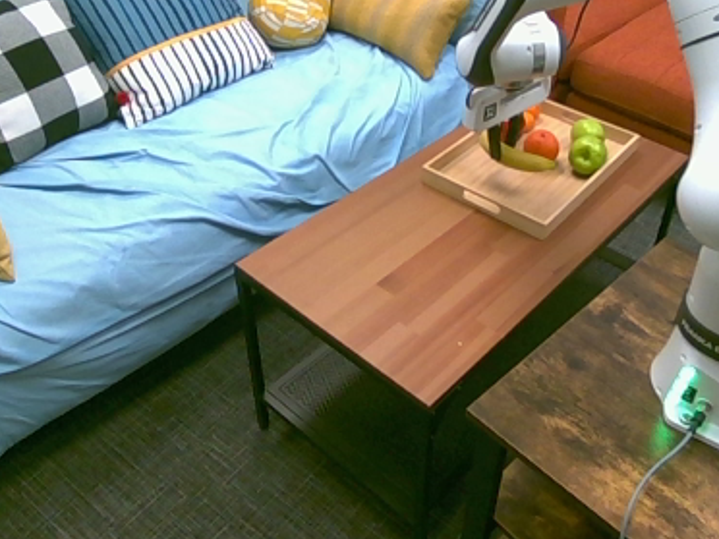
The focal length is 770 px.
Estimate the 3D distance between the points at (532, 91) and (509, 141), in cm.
11.5
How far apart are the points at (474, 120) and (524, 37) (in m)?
0.201
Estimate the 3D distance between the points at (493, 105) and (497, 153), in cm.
13.0
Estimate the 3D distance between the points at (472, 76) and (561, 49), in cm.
15.1
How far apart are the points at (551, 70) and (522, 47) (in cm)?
7.1
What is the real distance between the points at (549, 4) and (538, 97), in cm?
39.1
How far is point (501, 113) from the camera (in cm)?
141.0
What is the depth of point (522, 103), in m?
1.438
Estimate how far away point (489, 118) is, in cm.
139.6
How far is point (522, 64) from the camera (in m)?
1.232
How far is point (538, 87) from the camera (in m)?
1.447
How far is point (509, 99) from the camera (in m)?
1.411
